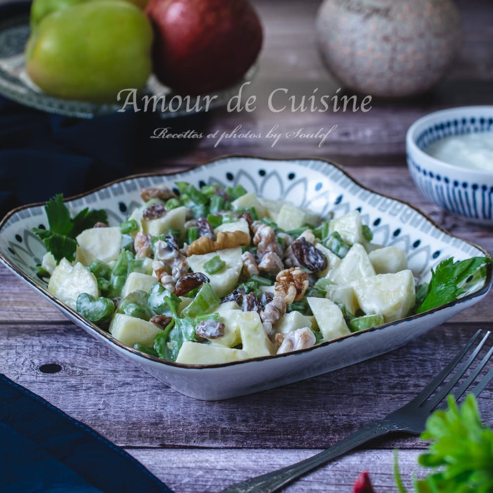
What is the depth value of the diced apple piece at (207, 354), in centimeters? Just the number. 38.2
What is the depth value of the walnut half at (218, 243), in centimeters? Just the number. 44.6
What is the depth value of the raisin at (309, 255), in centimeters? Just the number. 44.6
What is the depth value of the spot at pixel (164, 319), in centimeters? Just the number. 41.2
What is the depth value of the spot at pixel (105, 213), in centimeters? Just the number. 49.1
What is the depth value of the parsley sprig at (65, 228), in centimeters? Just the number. 47.4
